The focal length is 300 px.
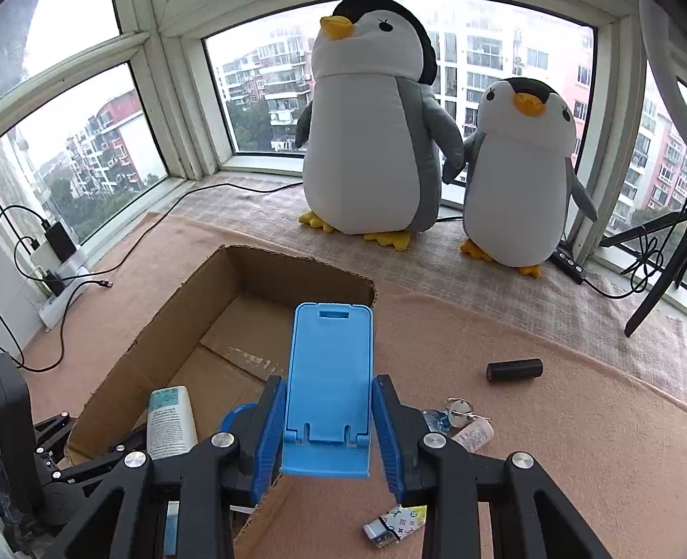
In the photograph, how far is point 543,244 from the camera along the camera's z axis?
0.27 metres

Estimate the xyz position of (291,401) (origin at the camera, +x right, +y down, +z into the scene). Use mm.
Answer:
(-19, 46, 104)

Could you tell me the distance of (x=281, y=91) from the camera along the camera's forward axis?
1.488 ft

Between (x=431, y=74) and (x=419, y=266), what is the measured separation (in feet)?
0.72

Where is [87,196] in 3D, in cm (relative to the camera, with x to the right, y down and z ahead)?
(-49.8, -18.1, 41.1)

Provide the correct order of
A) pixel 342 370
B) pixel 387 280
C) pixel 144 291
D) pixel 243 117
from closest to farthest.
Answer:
pixel 342 370 → pixel 387 280 → pixel 144 291 → pixel 243 117

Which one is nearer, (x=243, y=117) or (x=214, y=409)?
(x=214, y=409)

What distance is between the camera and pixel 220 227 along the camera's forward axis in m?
0.42

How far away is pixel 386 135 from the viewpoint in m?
0.28

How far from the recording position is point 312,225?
393 millimetres

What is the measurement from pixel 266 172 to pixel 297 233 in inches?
8.78

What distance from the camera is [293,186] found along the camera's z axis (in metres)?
0.49

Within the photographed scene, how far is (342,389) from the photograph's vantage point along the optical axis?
0.354ft

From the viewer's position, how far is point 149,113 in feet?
1.50

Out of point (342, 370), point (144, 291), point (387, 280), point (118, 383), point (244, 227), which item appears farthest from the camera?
point (244, 227)

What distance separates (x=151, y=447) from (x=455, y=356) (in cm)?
26.5

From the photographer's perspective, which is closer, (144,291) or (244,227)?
(144,291)

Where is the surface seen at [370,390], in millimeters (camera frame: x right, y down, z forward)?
(10, 42, 108)

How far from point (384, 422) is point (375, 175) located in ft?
0.90

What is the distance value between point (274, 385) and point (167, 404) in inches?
6.42

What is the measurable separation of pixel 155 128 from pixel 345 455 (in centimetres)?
67.8

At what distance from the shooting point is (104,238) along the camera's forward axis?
44.1 cm

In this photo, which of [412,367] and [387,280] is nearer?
[412,367]
